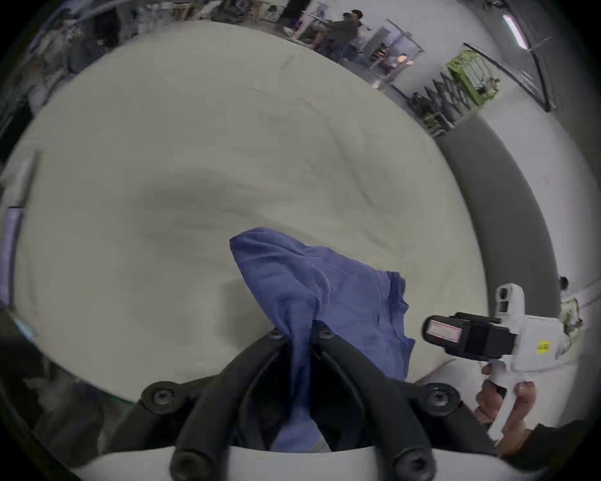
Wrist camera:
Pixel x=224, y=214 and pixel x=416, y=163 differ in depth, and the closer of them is pixel x=224, y=214.
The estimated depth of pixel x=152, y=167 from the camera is 18.1 cm.
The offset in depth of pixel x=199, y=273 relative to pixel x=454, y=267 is -30.2 cm.
